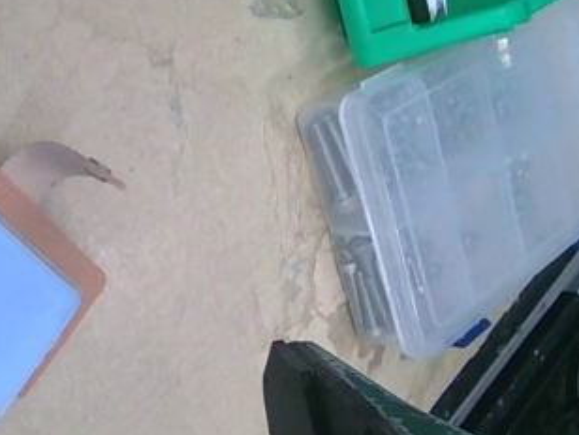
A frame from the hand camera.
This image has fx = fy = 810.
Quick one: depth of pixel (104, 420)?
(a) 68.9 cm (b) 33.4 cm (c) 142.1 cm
b
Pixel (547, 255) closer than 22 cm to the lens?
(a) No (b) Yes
a
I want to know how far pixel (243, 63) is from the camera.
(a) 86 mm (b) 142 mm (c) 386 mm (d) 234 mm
c
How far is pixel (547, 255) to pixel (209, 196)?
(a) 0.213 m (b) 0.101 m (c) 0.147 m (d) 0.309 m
a
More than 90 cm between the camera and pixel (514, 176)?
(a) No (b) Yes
a
